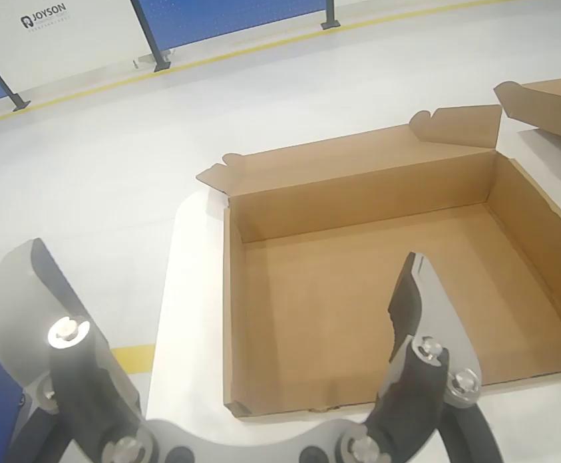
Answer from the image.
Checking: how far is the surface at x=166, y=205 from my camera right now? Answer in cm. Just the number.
161.8
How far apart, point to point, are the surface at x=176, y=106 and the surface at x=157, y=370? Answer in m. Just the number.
2.344
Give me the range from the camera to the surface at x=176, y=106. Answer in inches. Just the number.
90.6
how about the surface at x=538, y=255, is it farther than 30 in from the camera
No.
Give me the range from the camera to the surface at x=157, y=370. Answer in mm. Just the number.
313
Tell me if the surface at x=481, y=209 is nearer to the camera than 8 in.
No.
